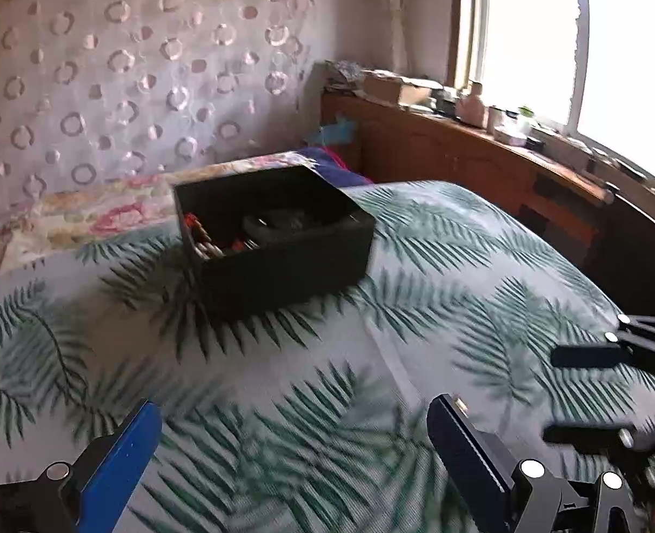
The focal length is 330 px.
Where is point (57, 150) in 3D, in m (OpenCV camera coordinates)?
(-1.498, -0.729, 1.346)

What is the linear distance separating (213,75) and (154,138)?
0.519 m

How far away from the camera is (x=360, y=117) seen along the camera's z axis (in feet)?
6.132

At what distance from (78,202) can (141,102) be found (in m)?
0.880

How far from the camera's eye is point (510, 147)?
1187mm

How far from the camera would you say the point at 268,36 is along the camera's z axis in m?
1.680

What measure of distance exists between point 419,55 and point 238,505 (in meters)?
2.341

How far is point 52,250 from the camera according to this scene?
737 millimetres

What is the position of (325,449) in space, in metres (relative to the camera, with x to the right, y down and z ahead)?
(0.001, 0.092, 0.151)

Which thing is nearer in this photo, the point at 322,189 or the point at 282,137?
the point at 322,189

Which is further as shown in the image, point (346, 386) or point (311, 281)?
point (311, 281)

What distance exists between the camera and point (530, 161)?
1084mm

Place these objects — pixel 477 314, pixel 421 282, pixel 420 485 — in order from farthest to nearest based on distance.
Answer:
pixel 421 282, pixel 477 314, pixel 420 485

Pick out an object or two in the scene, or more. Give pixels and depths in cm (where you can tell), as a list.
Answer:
- black box [274,242]
- floral bedspread [91,215]: 93.7 cm

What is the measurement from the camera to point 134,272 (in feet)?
0.822

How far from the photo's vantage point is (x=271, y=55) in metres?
1.760

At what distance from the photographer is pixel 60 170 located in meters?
1.413

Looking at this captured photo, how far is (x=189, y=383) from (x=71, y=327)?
117 mm
